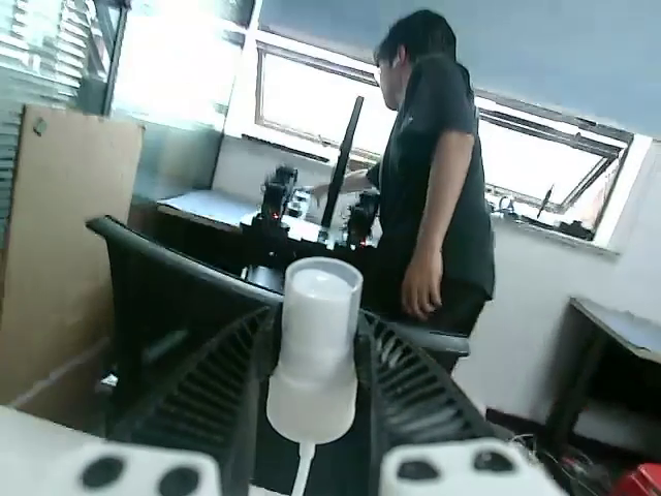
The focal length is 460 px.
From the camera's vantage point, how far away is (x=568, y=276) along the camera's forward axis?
2049 mm

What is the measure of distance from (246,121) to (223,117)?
0.164m

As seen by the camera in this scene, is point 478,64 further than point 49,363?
Yes

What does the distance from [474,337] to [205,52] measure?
1.620 meters

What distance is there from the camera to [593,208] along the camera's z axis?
2.081m

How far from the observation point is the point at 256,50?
2.001 meters

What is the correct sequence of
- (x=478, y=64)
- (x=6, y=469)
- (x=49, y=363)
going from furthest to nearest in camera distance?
(x=478, y=64) → (x=49, y=363) → (x=6, y=469)

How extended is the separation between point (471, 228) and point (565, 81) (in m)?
1.278

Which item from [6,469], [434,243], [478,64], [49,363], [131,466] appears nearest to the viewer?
[131,466]

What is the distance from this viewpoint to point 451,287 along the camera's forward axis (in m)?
0.991

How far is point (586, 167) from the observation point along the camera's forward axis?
6.723 feet

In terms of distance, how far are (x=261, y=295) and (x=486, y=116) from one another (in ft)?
5.837

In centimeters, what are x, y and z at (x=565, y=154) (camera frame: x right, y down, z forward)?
(98.2, -41.3, 205.4)

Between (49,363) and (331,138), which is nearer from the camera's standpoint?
(49,363)

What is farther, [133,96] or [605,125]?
[605,125]

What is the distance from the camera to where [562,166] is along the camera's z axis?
2.071 metres

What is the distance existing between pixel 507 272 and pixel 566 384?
0.554 m

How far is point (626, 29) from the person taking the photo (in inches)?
72.50

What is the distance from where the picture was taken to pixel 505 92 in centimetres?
193.5

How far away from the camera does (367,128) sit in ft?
6.742

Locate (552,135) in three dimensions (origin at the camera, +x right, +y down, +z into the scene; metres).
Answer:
(0.902, -0.484, 2.006)

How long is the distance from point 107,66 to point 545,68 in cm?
161.5

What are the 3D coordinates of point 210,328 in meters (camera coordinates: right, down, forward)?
(-0.163, 0.098, 0.576)
